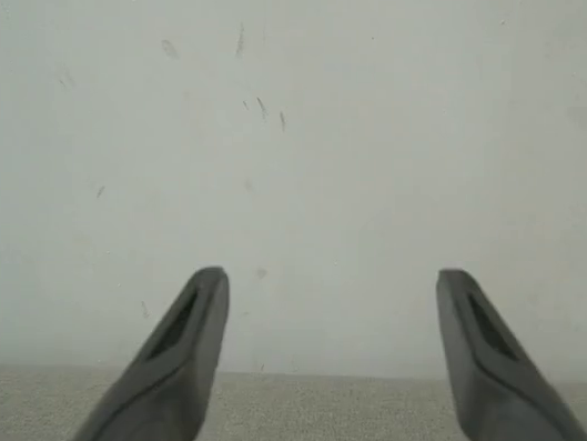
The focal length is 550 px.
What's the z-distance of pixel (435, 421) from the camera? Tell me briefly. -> 38.2 centimeters.
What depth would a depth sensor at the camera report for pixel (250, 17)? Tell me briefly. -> It's about 45.7 centimeters away.
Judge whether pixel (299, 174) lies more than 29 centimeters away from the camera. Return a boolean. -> true
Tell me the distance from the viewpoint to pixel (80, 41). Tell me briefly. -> 48.3 centimeters from the camera.
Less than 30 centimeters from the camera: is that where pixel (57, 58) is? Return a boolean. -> false
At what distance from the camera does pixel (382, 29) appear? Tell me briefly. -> 44.7 centimeters or so.
